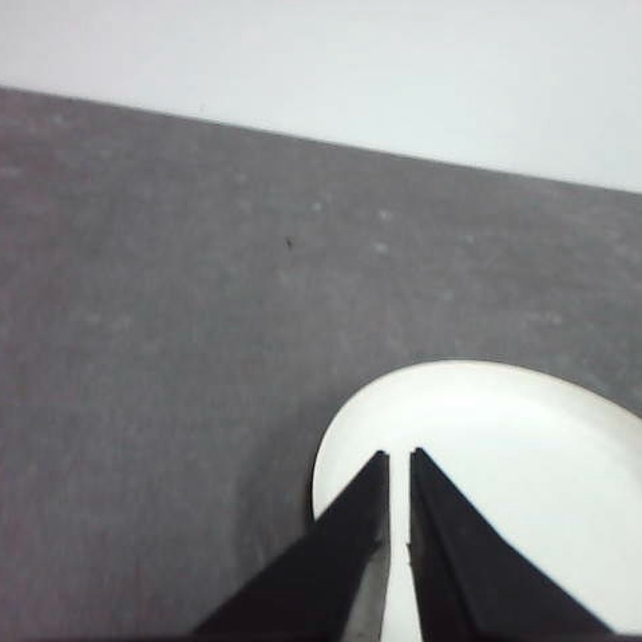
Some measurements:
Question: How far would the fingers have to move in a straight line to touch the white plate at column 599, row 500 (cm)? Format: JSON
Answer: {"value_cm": 21.8}

